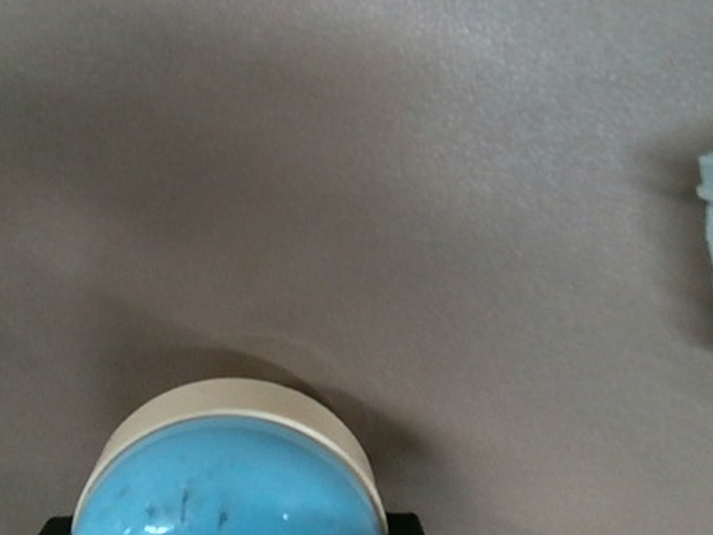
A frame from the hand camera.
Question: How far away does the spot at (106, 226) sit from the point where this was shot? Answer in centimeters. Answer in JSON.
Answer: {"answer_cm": 14.8}

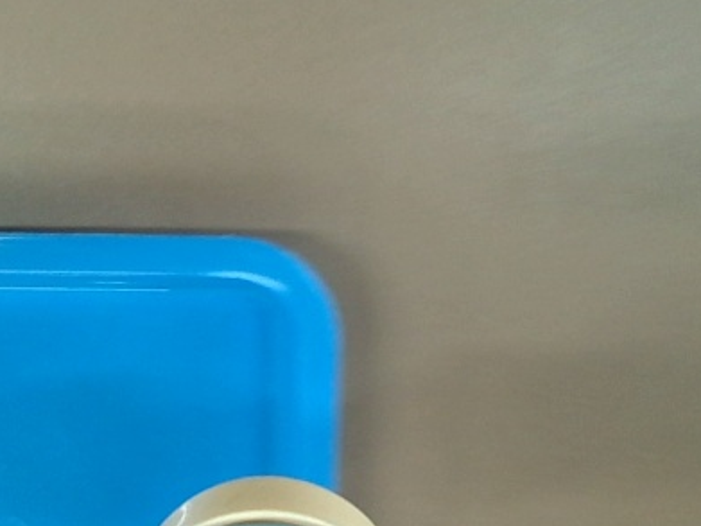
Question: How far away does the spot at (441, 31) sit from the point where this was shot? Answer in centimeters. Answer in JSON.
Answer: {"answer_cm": 26.1}

